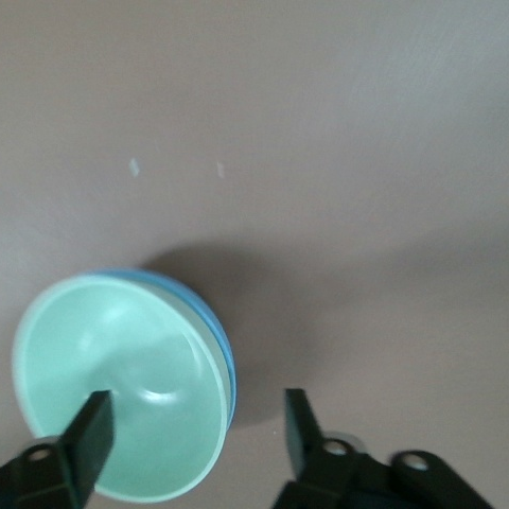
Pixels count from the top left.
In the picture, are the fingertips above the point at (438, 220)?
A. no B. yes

A

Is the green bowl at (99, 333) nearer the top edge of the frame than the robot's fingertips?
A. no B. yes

B

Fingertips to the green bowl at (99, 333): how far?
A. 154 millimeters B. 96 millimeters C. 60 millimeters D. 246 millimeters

B

